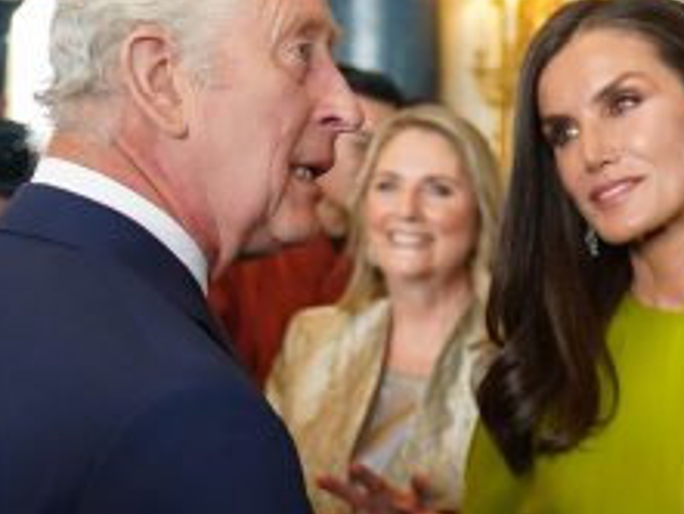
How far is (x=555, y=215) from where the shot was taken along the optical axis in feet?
9.43

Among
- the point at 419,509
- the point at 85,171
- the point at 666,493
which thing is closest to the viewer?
the point at 85,171

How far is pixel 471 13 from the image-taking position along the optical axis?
8645 mm

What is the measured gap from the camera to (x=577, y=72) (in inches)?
108

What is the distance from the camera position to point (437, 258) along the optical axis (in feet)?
12.1

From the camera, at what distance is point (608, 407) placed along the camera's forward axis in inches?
106

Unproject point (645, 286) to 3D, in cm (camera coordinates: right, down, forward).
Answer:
(45, 4, 279)

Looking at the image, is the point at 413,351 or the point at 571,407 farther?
the point at 413,351

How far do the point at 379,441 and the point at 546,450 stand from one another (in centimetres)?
93

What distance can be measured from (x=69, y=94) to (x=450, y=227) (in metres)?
2.08

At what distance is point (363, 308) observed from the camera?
3818 mm

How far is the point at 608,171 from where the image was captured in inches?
107

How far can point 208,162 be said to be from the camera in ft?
5.57

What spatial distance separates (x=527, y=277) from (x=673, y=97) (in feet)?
1.19

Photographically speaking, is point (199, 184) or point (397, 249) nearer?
point (199, 184)

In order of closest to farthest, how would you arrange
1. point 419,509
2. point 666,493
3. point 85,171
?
1. point 85,171
2. point 666,493
3. point 419,509

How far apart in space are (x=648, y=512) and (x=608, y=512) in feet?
0.19

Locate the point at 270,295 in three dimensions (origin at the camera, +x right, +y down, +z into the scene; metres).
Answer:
(-0.17, 0.09, 4.56)

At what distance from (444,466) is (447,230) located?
491 millimetres

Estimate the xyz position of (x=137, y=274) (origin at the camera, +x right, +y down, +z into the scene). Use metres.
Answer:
(-0.17, 0.01, 1.59)

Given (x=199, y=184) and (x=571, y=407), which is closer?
(x=199, y=184)

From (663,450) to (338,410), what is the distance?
3.63 feet

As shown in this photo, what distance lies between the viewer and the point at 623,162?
107 inches
